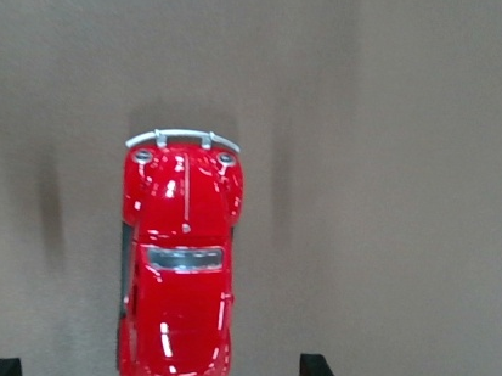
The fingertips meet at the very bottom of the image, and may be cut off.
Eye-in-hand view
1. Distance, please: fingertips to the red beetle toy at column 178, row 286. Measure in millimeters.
I estimate 32 mm.
